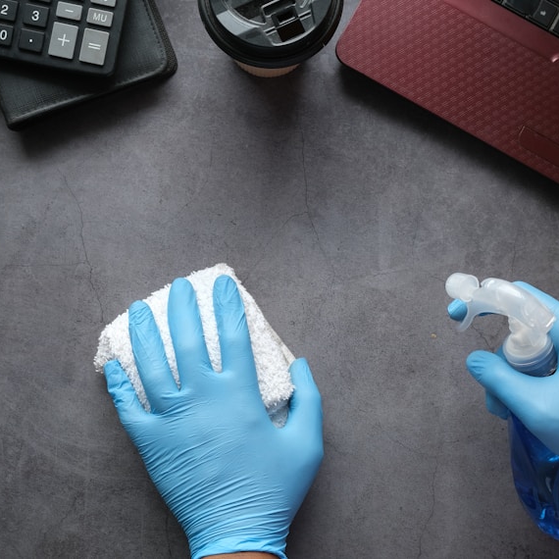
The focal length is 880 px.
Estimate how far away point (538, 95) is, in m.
0.568
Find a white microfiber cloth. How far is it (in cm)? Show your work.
Pixel: (258, 342)
Endpoints: (111, 322), (291, 360)
Span in pixels = sqrt((291 - 111)^2 + (360 - 322)^2) = 184 px
Actual span ≈ 12.1 cm
Distance from the camera = focal length * actual span / span in pixels = 880 * 12.1 / 184 = 57.9 cm
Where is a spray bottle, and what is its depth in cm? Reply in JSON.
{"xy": [530, 458], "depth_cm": 57.6}
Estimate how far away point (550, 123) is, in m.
0.571
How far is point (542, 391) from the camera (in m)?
0.524
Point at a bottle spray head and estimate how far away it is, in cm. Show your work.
Pixel: (516, 313)
Endpoints: (456, 273), (552, 356)
Span in pixels = sqrt((552 - 456)^2 + (356 - 273)^2) = 127 px
Actual span ≈ 7.1 cm
Distance from the camera = focal length * actual span / span in pixels = 880 * 7.1 / 127 = 49.2 cm
